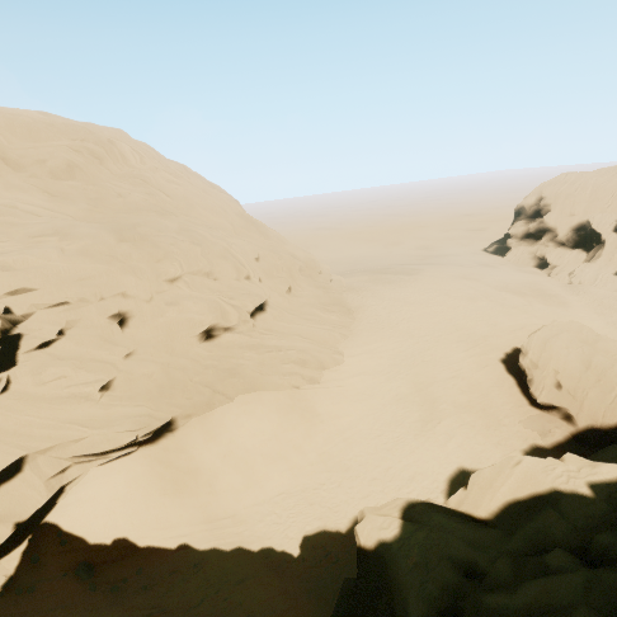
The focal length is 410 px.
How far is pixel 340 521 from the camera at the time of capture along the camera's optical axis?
2094 centimetres

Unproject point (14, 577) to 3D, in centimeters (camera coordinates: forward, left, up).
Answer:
(1606, 1123, -1036)

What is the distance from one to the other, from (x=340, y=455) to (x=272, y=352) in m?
8.52

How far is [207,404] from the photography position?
2401 centimetres

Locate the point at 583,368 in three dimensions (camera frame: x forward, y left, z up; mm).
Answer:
(26238, -18743, -4136)

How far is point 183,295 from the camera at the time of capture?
2595 centimetres

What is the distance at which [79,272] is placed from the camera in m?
21.9

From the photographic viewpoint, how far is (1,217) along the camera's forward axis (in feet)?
75.3

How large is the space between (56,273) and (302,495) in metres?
17.2

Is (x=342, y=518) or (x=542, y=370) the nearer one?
(x=342, y=518)

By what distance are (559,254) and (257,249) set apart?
56853 millimetres

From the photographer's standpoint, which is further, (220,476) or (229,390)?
(229,390)

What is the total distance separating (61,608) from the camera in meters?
15.4

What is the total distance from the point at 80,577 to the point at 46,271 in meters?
13.9

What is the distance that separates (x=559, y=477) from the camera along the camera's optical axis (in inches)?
326

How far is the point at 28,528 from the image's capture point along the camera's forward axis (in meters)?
17.8

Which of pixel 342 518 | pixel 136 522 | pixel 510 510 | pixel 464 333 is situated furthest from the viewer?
pixel 464 333

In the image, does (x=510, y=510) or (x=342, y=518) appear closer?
(x=510, y=510)

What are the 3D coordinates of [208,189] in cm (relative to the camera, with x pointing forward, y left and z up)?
(3716, 868, 1042)

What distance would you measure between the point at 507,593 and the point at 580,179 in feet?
288

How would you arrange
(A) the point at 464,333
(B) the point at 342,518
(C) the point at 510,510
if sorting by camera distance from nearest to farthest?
(C) the point at 510,510 < (B) the point at 342,518 < (A) the point at 464,333

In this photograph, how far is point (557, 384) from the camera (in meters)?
27.0

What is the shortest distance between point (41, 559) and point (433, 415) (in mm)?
22076
